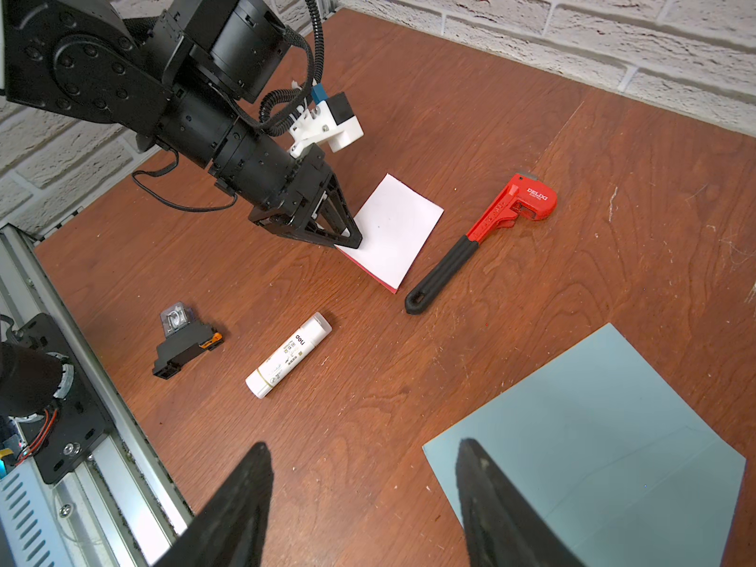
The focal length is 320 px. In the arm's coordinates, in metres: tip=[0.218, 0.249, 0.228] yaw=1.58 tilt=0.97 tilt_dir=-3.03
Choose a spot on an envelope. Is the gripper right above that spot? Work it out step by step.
Envelope: pixel (591, 431)
Going straight down, the gripper lands at: (396, 460)
Offset right in the image ≈ 0.172 m
Offset up in the image ≈ 0.019 m
Image right, in the arm's axes = (cos(yaw), sin(yaw)) = (cos(1.58), sin(1.58)) = (-0.009, 1.000)
Image up, in the arm's axes = (-sin(yaw), cos(yaw)) = (-1.000, -0.009)
Move = offset right × image right + offset up × image up = 0.172 × (-0.009, 1.000) + 0.019 × (-1.000, -0.009) = (-0.021, 0.172) m
Target = tip + move = (0.218, 0.249) + (-0.021, 0.172) = (0.197, 0.421) m
Distance to move = √((-0.021)² + 0.172²) = 0.173 m
Lined up (within 0.02 m)? 0.173 ≥ 0.02, so no
